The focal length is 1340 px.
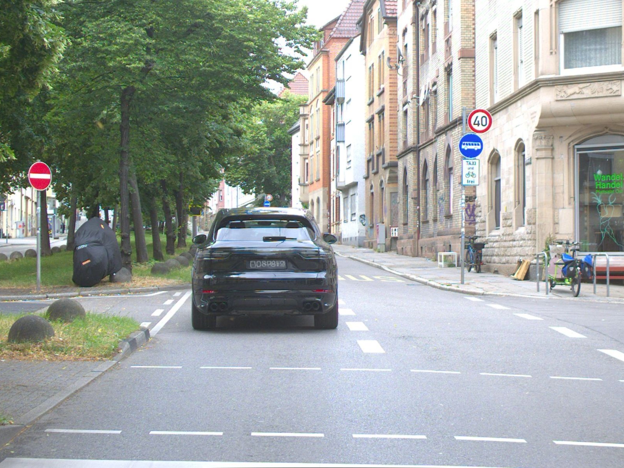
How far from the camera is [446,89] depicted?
173ft

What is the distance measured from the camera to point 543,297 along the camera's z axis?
1092 inches

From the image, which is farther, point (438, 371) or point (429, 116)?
point (429, 116)

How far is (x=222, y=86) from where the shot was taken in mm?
29844

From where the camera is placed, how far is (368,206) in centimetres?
7857

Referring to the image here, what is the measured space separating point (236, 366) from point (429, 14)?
44.5 meters

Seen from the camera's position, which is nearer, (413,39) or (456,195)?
(456,195)

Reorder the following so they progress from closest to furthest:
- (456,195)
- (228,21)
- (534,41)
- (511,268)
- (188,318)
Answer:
(188,318) → (228,21) → (534,41) → (511,268) → (456,195)

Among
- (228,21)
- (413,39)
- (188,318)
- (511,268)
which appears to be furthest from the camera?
(413,39)

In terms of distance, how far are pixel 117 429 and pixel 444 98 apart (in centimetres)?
4449

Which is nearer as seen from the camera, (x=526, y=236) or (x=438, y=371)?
(x=438, y=371)

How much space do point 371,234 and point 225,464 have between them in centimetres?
7005

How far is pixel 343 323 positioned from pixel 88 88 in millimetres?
17273

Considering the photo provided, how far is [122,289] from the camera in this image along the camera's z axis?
27909 millimetres

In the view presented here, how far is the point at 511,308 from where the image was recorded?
78.6 ft

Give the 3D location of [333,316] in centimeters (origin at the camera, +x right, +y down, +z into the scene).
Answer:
(27, 106, 1726)

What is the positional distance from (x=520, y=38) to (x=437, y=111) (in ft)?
62.3

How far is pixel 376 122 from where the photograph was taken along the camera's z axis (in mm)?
78158

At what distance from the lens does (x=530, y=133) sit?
3530cm

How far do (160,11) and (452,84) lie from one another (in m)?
21.8

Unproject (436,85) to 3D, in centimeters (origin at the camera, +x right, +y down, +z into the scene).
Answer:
(511, -603, 5465)

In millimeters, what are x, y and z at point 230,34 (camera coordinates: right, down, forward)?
(-1788, -4355, 29421)

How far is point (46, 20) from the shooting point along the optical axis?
13.3 m
